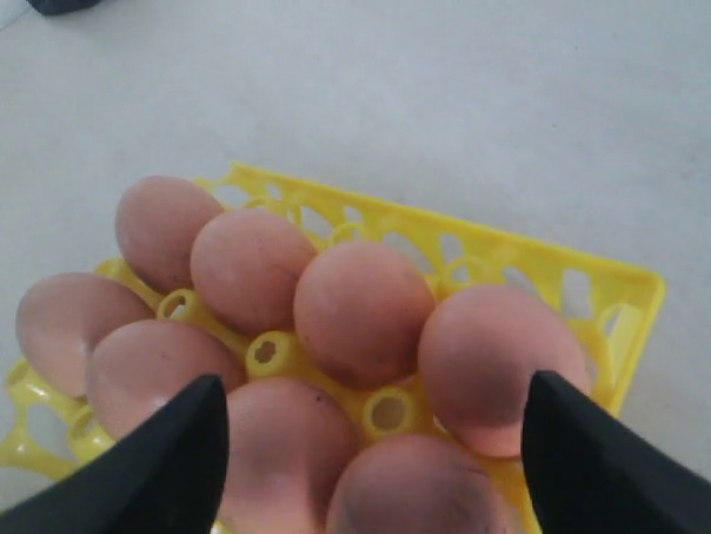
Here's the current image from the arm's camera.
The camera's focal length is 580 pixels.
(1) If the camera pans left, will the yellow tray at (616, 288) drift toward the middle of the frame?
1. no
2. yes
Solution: 1.
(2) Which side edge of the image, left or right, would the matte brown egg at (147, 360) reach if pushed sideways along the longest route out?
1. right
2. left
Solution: 1.
